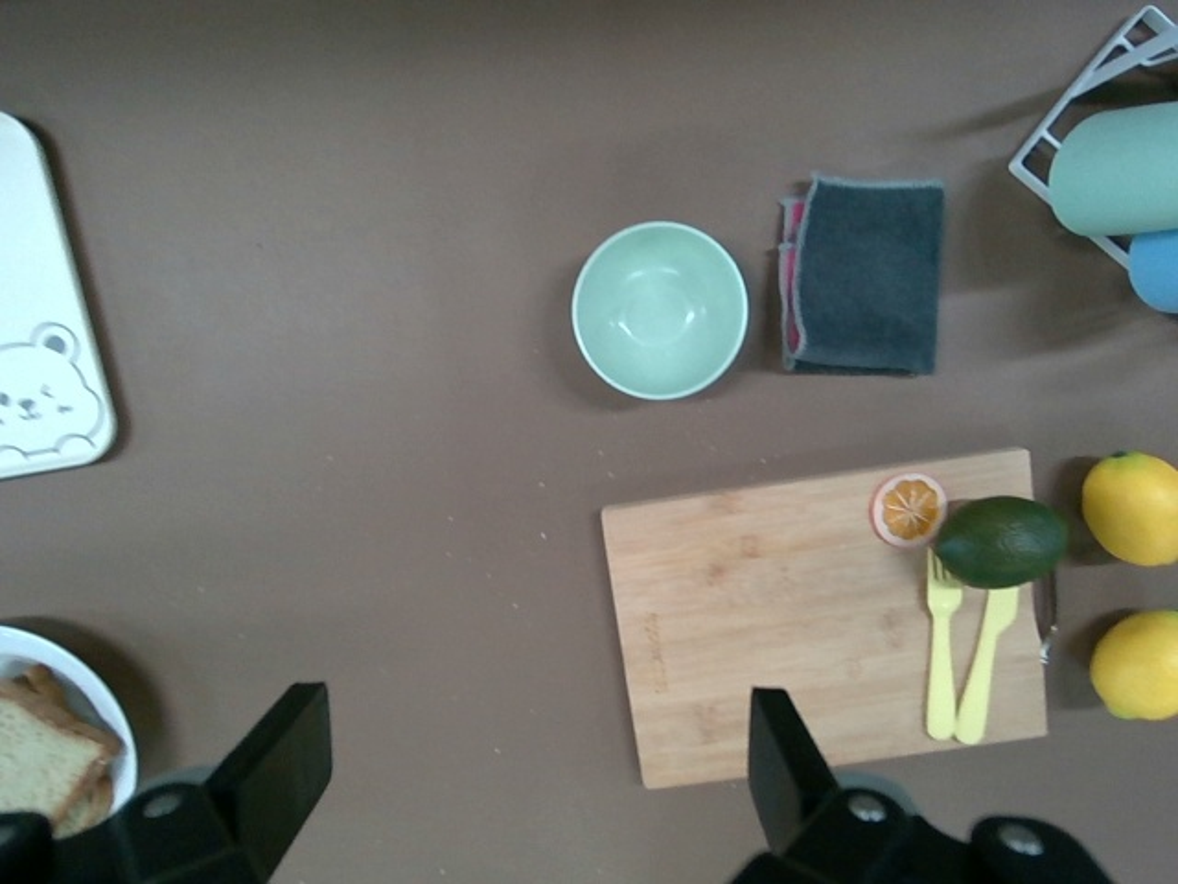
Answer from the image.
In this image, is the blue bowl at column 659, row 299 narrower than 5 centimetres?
Nope.

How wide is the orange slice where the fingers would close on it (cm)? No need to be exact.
6 centimetres.

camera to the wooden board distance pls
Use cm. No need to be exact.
56 centimetres.

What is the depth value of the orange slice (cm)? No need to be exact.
54 centimetres.

